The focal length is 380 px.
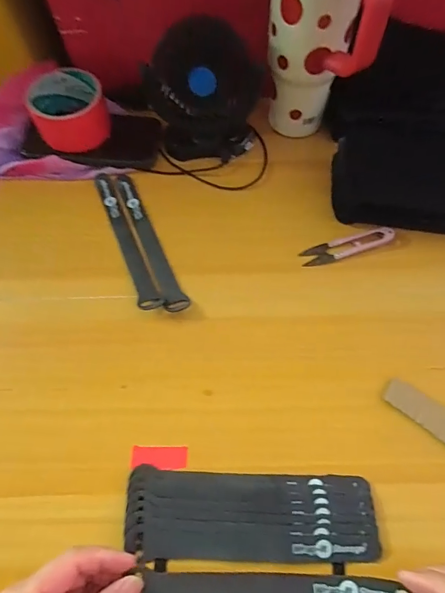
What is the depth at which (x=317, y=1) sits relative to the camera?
0.342m

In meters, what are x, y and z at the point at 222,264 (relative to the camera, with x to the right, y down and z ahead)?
(0.000, -0.035, 0.417)

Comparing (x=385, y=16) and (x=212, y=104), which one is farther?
(x=212, y=104)

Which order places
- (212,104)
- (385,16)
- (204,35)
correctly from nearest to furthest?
(385,16)
(204,35)
(212,104)

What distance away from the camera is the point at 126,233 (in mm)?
431

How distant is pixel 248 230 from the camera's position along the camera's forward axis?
43.6 cm

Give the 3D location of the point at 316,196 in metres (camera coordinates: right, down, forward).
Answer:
(0.109, -0.115, 0.441)

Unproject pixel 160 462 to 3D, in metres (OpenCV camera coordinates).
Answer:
(-0.054, 0.144, 0.332)

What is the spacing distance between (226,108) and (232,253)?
17.1 centimetres

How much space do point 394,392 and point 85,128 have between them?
0.445 meters

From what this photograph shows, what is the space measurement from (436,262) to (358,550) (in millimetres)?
281

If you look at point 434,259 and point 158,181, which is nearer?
point 434,259

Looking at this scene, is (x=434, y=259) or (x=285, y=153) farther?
(x=285, y=153)

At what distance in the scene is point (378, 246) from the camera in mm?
410

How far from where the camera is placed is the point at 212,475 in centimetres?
33.4

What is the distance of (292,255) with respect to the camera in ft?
1.366

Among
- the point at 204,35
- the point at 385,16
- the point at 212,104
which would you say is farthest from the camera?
the point at 212,104

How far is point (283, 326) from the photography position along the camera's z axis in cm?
38.5

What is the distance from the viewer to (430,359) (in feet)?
1.182

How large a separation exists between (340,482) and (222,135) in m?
0.390

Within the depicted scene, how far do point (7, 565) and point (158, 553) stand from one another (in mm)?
140

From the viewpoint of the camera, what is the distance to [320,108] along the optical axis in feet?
1.479

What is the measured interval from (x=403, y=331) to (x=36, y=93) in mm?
489
